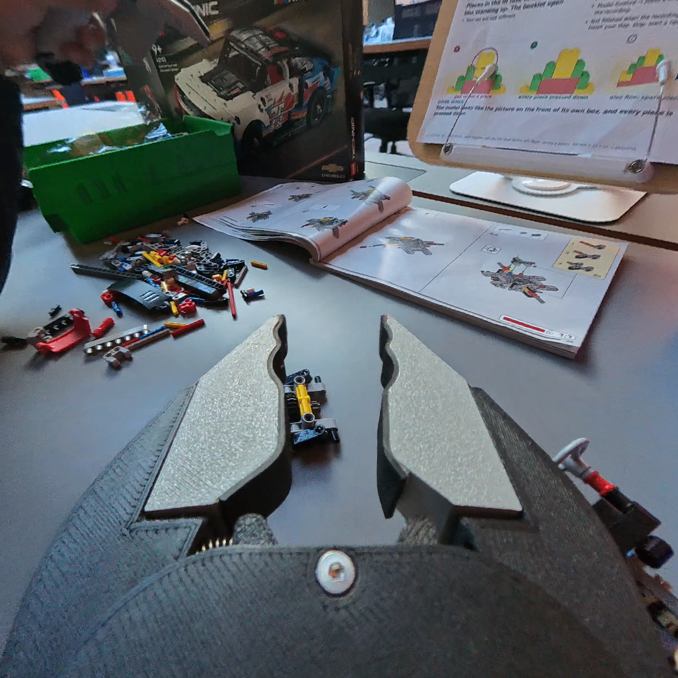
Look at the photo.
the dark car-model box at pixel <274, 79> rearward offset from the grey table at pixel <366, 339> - 256 mm
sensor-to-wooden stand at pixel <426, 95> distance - 439 mm
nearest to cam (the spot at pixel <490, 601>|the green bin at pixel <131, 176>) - The spot at pixel <490, 601>
